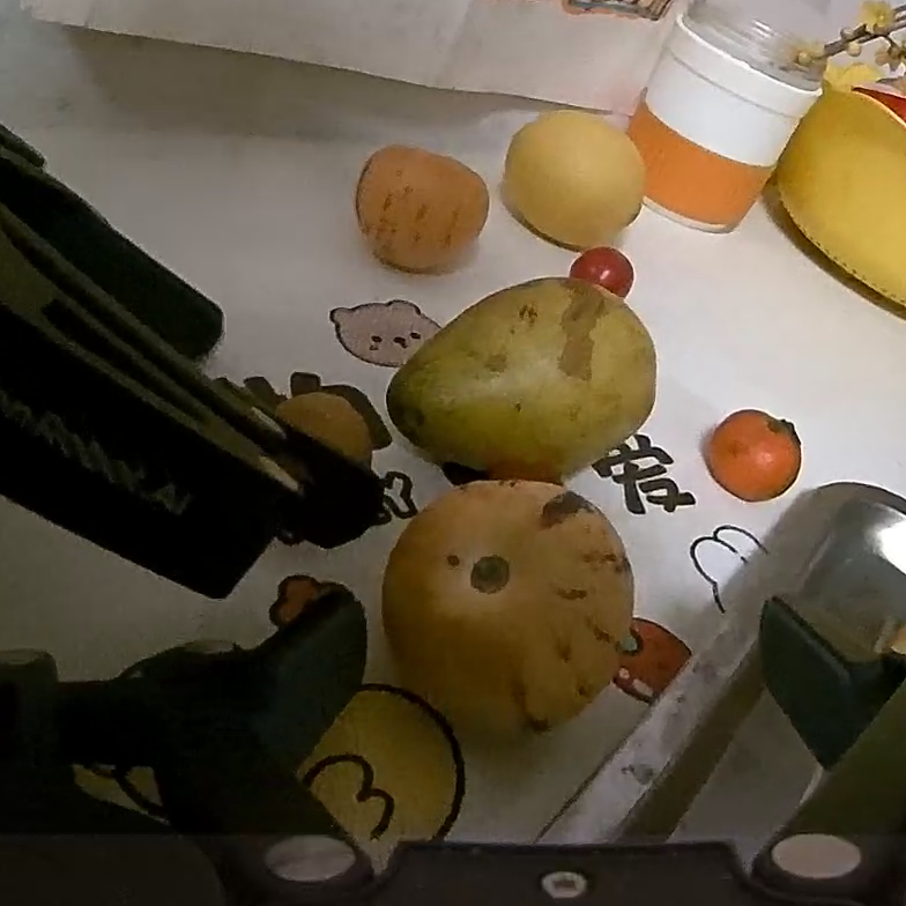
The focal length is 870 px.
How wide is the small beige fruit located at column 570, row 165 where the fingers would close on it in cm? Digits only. 5.9
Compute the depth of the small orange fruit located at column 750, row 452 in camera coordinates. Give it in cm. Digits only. 26.7
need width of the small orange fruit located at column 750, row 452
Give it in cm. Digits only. 3.1
